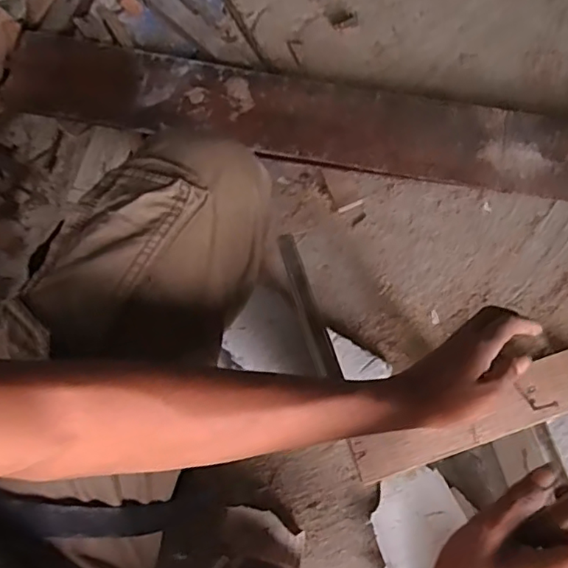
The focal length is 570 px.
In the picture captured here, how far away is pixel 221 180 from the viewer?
51.1 centimetres

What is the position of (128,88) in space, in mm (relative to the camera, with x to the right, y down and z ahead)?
(-198, -253, 820)

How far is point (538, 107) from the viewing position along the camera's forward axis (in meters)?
0.790

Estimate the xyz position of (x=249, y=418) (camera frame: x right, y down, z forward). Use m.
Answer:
(-0.022, 0.091, 0.379)

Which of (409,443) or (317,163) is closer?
(409,443)

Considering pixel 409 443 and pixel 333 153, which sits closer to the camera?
pixel 409 443

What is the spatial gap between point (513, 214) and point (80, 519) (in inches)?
24.99

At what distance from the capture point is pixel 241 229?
0.516 metres

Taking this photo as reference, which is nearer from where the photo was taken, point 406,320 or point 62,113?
point 406,320

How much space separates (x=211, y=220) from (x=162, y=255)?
0.173ft

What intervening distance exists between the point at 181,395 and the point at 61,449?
73 mm

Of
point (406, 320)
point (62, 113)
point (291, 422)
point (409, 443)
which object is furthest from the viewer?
point (62, 113)

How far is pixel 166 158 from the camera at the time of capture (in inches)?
20.24

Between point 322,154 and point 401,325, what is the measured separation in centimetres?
24.8

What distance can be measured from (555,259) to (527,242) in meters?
0.044

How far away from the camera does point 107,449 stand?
0.352 metres

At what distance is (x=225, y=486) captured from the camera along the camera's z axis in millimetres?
684

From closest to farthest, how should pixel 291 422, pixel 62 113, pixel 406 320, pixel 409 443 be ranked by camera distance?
1. pixel 291 422
2. pixel 409 443
3. pixel 406 320
4. pixel 62 113

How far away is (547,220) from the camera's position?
75.2 cm

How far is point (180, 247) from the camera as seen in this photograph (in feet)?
1.582

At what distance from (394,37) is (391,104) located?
0.518ft

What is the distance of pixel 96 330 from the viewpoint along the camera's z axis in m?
0.468

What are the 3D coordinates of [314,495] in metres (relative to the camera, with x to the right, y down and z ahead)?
(0.039, 0.264, 0.683)
